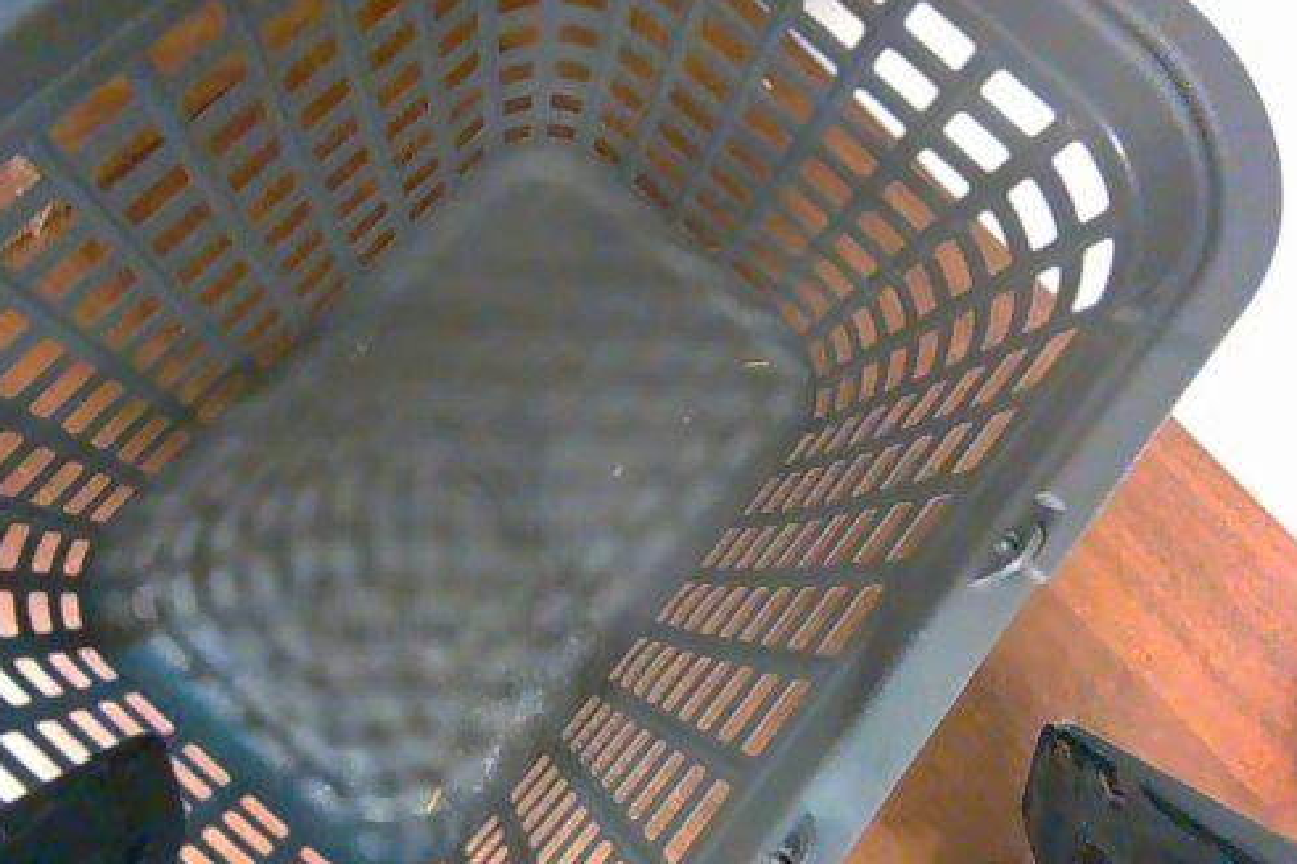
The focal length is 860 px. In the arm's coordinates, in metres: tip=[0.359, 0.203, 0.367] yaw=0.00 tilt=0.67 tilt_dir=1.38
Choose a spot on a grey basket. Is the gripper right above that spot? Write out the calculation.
Grey basket: at (1137, 157)
Spot straight below the gripper: (504, 676)
Offset right in the image ≈ 0.178 m
Offset up in the image ≈ 0.163 m
Image right, in the arm's axes = (cos(yaw), sin(yaw)) = (cos(0.00), sin(0.00)) = (1.000, 0.000)
Image up, in the arm's axes = (-sin(yaw), cos(yaw)) = (0.000, 1.000)
Move = offset right × image right + offset up × image up = 0.178 × (1.000, 0.000) + 0.163 × (0.000, 1.000) = (0.178, 0.163) m
Target = tip + move = (0.359, 0.203) + (0.178, 0.163) = (0.537, 0.366) m
Distance to move = √(0.178² + 0.163²) = 0.241 m
Lined up (within 0.02 m)? 0.241 ≥ 0.02, so no
